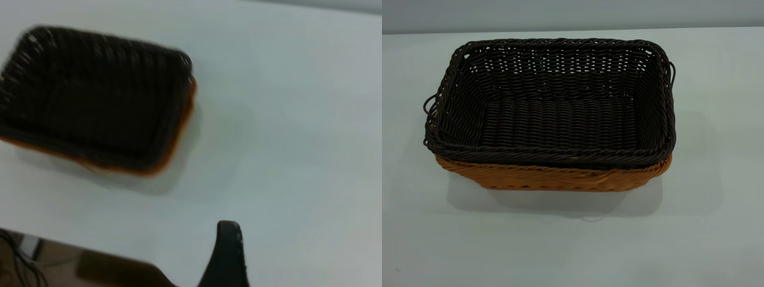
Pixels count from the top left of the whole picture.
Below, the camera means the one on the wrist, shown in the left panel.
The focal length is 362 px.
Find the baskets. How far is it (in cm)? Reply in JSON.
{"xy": [96, 102], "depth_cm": 65.4}
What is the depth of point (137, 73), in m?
0.615
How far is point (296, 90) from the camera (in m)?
0.644
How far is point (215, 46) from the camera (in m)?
0.693
